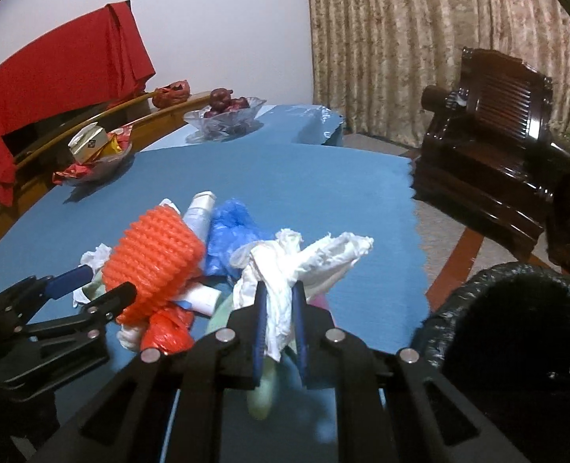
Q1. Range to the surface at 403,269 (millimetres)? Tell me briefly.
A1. The surface at 403,269 appears at a camera distance of 260 millimetres.

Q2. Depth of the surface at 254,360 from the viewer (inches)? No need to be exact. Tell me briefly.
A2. Seen from the camera, the surface at 254,360 lies at a depth of 3 inches.

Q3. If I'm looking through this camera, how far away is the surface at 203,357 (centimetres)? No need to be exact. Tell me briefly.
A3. The z-distance from the camera to the surface at 203,357 is 6 centimetres.

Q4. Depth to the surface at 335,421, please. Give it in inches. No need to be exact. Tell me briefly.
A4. The distance from the camera to the surface at 335,421 is 6 inches.

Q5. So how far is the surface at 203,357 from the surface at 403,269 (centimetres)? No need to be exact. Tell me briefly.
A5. Straight-line distance, the surface at 203,357 to the surface at 403,269: 26 centimetres.

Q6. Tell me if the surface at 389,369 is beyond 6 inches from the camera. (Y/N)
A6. N

